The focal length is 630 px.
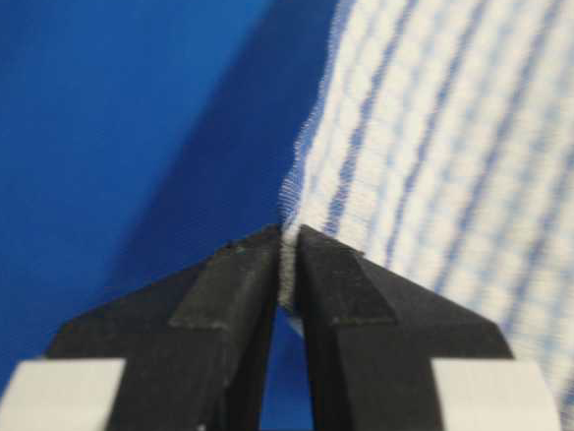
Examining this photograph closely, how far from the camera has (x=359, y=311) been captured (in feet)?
0.32

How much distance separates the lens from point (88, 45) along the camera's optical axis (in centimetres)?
24.4

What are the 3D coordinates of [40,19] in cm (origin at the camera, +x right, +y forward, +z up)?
(-9.7, 24.6, 7.8)

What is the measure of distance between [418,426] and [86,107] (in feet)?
0.65

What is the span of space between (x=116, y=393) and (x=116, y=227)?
0.503 feet

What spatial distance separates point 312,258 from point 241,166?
0.348 feet

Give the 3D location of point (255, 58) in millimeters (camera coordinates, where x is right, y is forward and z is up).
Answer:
(-12, 244, 61)

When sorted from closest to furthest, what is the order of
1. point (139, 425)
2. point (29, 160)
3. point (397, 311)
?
1. point (139, 425)
2. point (397, 311)
3. point (29, 160)

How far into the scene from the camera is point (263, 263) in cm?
12.9

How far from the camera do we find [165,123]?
235mm

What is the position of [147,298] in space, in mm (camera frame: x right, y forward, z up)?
(-23, 104, -14)

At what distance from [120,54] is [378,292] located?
17.6 centimetres

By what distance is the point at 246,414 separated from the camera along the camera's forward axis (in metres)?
0.12

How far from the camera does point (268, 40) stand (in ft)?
0.81

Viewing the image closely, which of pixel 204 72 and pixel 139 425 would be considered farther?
pixel 204 72

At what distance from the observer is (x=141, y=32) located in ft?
0.81

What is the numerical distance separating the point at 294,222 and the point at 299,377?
7.9 cm

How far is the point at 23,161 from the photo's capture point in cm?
23.0

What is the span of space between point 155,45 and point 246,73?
0.123ft

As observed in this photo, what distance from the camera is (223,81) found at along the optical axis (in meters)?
0.24

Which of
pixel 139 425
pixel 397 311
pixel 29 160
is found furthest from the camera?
pixel 29 160

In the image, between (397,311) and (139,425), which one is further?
(397,311)

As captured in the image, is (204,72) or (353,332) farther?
(204,72)
